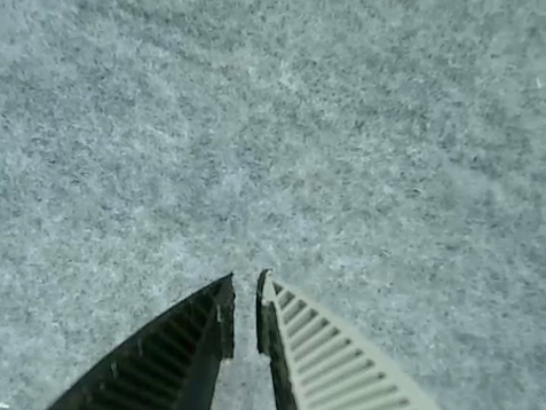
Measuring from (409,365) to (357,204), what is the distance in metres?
0.048

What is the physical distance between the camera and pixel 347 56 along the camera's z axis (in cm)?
14.1

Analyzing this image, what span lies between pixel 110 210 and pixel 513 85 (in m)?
0.114

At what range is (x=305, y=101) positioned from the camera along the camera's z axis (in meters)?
0.142

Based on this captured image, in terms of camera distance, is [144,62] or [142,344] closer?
[142,344]

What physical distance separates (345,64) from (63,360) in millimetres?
115

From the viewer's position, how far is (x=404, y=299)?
0.145m

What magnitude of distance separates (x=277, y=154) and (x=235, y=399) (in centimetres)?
7.0

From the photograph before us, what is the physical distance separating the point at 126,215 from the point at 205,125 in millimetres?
34

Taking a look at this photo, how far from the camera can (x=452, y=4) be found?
140mm

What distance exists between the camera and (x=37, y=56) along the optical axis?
0.462 feet

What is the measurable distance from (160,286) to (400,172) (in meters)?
0.074

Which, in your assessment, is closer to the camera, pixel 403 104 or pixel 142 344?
pixel 142 344

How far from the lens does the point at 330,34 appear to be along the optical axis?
5.54 inches

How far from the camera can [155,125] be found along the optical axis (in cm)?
14.2

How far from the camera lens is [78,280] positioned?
14.5 cm

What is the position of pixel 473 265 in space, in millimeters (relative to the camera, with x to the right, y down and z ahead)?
(55, 17, 144)

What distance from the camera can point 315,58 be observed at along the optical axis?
0.141 m

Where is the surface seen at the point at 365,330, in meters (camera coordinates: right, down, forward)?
(0.026, 0.035, 0.146)

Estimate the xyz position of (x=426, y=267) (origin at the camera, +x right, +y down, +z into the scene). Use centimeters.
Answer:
(4.2, 1.7, 14.4)
